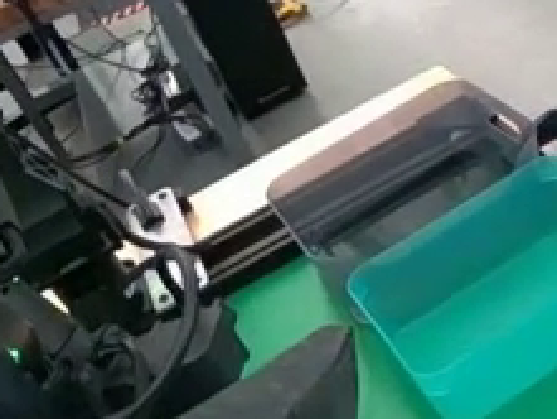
I need to know: is the surface at column 439, row 384 over 40 centimeters from the camera? True or false?
true
From the camera's point of view, which is nearer: the surface at column 97, row 374 or the surface at column 422, row 137?
the surface at column 97, row 374
Where along the depth axis is the surface at column 225, row 281, counting from the camera? A rough figure will do.
74 centimeters
Now determine: the surface at column 245, row 185 or the surface at column 429, row 236, which is farther from the camera?
the surface at column 245, row 185
Now find how far the surface at column 245, row 185 is from the surface at column 439, row 384. A rough figure will do.
42 centimeters
The surface at column 414, row 339 is how far from the camera? A rough figure will do.
59 centimeters
The surface at column 429, row 236 and the surface at column 422, row 137: distance? A rough figure will do.
17 centimeters
